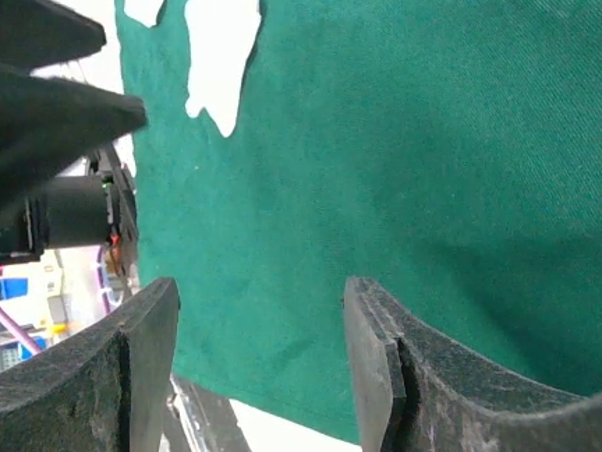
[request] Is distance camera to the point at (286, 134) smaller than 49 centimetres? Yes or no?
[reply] yes
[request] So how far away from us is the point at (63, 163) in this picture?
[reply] 20.4 centimetres
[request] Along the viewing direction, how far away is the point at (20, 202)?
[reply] 19.7 centimetres
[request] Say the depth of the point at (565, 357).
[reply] 13.8 centimetres
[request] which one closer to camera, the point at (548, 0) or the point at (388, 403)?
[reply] the point at (388, 403)
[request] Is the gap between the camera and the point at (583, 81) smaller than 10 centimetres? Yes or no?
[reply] no
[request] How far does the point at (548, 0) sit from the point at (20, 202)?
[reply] 18.1 centimetres
